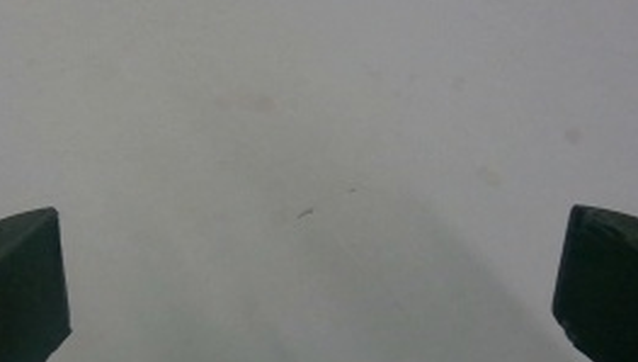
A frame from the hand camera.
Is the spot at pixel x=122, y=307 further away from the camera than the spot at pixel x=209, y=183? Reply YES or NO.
NO
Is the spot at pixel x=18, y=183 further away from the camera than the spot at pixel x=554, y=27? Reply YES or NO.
NO
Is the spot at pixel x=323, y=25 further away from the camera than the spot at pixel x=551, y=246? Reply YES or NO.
YES
